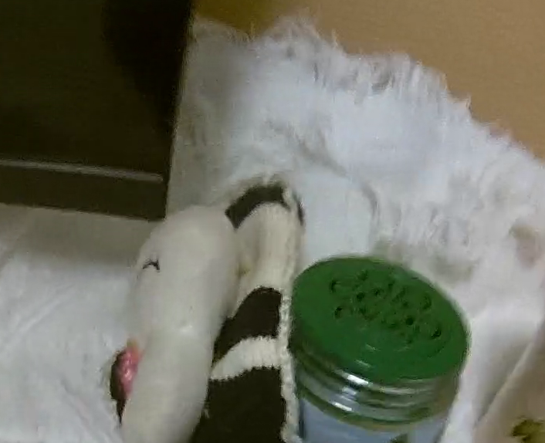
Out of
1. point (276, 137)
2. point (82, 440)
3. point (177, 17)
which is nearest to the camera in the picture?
point (177, 17)

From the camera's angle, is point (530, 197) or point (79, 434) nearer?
point (79, 434)

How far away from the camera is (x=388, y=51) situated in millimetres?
300

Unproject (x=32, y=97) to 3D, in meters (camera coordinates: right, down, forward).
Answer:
(-0.081, -0.045, 0.184)

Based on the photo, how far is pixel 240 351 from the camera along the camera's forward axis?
0.176 metres

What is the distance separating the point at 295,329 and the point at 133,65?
0.101 meters

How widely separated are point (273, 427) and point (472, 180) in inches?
8.30

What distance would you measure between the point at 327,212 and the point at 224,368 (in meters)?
0.126

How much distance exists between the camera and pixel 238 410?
0.540 feet

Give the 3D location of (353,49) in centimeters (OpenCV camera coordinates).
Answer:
(4.5, -9.7, 31.3)

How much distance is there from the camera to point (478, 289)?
32.7cm

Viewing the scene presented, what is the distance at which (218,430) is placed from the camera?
163mm

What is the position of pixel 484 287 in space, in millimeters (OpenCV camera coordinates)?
(127, 36, 329)

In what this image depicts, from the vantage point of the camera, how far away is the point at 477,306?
0.331 meters

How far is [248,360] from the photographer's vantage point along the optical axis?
17.3cm

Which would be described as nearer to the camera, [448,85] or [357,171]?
[357,171]

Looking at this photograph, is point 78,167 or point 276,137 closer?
point 78,167

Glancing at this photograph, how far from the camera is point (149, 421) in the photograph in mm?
161

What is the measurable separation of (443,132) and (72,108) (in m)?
0.203

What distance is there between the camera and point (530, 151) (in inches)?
14.05

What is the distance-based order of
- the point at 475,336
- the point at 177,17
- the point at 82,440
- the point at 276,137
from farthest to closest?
the point at 475,336 > the point at 276,137 > the point at 82,440 > the point at 177,17

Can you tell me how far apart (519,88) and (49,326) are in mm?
306

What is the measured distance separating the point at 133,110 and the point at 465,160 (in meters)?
0.200
